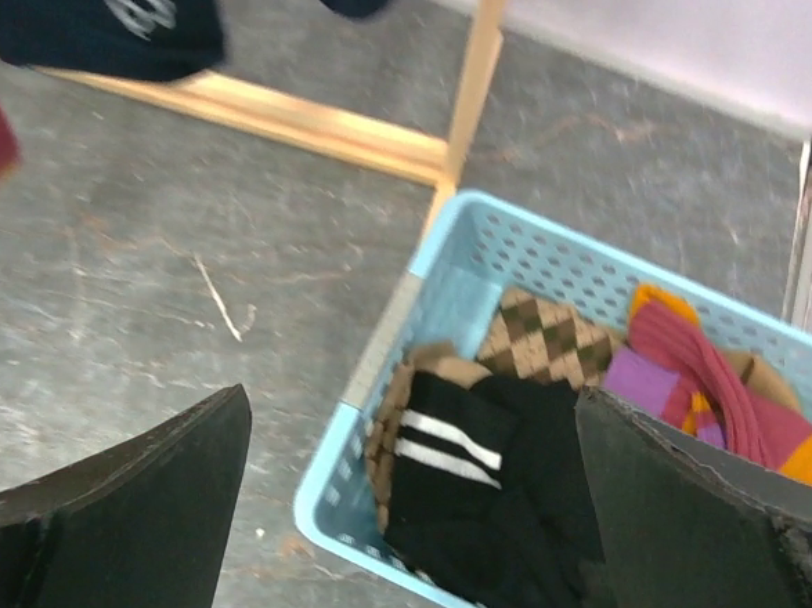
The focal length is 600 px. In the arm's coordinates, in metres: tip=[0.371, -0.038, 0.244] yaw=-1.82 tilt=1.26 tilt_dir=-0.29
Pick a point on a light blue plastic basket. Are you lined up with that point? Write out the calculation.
Light blue plastic basket: pixel (493, 246)
Spot straight below the gripper: (374, 493)
Error right in the image: about 0.069 m
Error up in the image: about 0.149 m
Image right, in the arm's axes = (cos(yaw), sin(yaw)) = (cos(-1.82), sin(-1.82)) = (-0.247, -0.969)
Image up, in the arm's axes = (-sin(yaw), cos(yaw)) = (0.969, -0.247)
Move = error right * image right + error up * image up = 0.069 * (-0.247, -0.969) + 0.149 * (0.969, -0.247) = (0.127, -0.104) m
New position = tip + move = (0.371, -0.038) + (0.127, -0.104) = (0.498, -0.142) m
Distance to move = sqrt(0.127^2 + (-0.104)^2) = 0.164 m
Lined up (within 0.02 m)? 0.164 >= 0.02, so no
